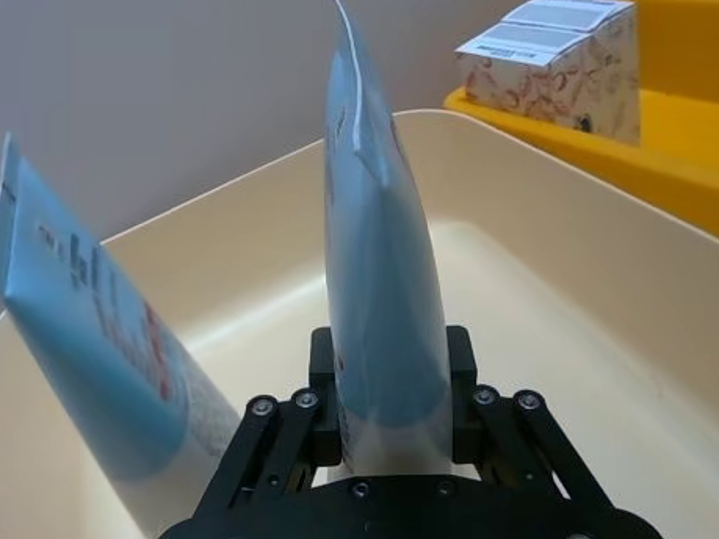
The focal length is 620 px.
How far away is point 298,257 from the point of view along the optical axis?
14.26 inches

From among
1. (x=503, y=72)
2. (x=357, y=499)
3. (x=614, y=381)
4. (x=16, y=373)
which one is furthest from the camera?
(x=503, y=72)

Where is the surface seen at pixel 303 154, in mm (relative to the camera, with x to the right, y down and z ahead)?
(-32, -65, 344)

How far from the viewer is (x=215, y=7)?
291mm

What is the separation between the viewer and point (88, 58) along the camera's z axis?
271 millimetres

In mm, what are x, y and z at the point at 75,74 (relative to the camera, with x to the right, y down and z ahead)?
(-127, -87, 271)

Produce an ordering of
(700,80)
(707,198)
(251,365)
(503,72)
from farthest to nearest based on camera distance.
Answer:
1. (700,80)
2. (251,365)
3. (503,72)
4. (707,198)

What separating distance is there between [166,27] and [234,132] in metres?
0.062

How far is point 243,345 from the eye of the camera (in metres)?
0.338

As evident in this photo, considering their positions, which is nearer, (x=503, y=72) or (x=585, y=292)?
(x=585, y=292)

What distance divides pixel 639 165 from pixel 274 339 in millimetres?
199

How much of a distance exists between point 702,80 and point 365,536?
1.275ft

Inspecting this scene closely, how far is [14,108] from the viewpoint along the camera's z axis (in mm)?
264

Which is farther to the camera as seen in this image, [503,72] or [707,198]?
[503,72]

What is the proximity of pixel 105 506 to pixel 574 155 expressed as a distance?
10.09 inches

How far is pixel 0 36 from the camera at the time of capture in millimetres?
250

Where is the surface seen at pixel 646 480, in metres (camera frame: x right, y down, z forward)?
(0.103, 0.076, 0.224)

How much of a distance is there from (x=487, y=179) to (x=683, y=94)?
18.9 cm

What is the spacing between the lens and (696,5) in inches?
14.28

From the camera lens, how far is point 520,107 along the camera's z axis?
11.91 inches

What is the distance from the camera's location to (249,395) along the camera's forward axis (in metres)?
0.311

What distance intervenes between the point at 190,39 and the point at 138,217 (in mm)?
92

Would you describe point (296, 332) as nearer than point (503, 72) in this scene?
No
